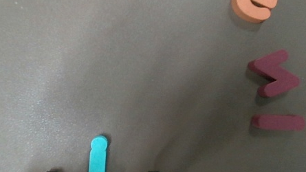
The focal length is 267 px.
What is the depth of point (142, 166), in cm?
15.9
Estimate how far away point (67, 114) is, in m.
0.159
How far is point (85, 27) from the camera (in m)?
0.162
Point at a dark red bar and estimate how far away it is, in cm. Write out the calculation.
Position in the image: (278, 121)
Endpoints: (251, 122), (305, 122)
Apparent size = 305 − 251 = 54 px
Physical size ≈ 3.0 cm
Distance = focal length × physical size ÷ apparent size = 267 × 3.0 ÷ 54 = 14.8 cm
